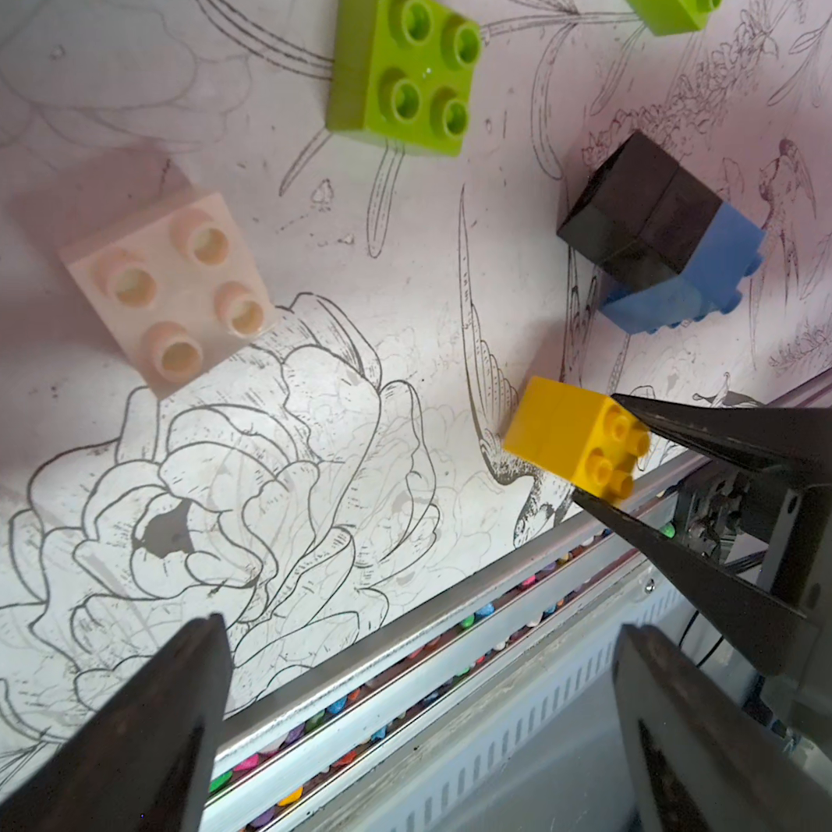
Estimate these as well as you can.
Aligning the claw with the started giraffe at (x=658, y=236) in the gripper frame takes 0.079 m to the right and 0.041 m up.
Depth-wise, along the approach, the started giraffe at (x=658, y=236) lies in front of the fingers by 0.116 m.
